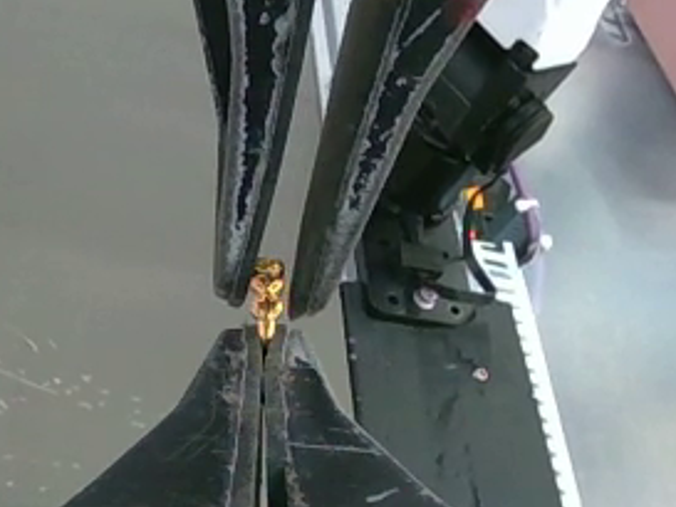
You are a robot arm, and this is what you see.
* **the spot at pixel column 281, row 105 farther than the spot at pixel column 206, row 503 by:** 50 millimetres
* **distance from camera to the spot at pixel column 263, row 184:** 139 millimetres
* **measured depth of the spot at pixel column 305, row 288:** 156 millimetres
